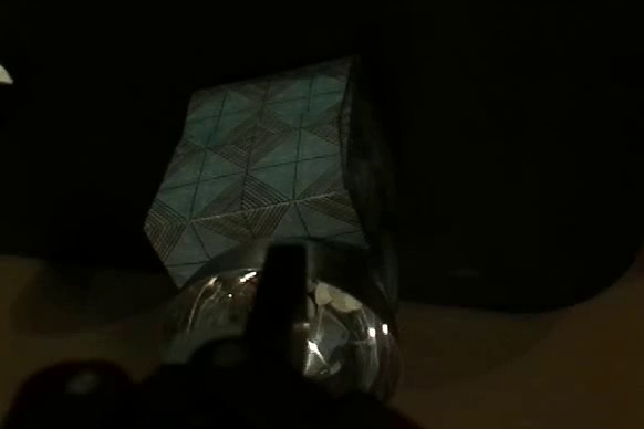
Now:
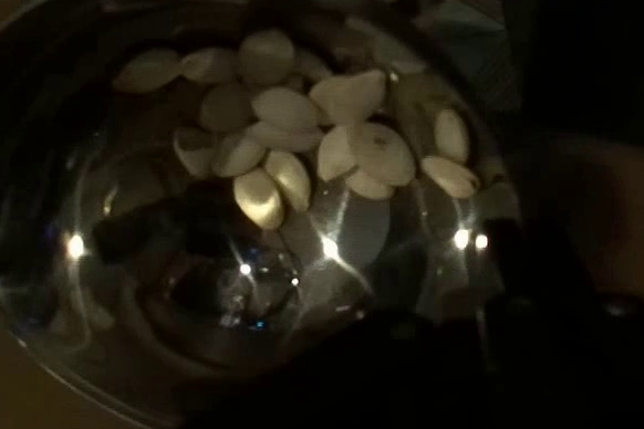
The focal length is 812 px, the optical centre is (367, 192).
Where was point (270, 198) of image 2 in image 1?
hidden
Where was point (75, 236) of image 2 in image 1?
out of view
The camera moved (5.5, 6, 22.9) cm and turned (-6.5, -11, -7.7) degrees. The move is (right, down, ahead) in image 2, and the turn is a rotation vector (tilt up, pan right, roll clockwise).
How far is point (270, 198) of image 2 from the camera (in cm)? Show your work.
In image 1: hidden, so can't triangulate
Depth by eye ~ 19.9 cm
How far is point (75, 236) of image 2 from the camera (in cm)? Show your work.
In image 1: out of view, so can't triangulate
Depth by eye ~ 20.0 cm
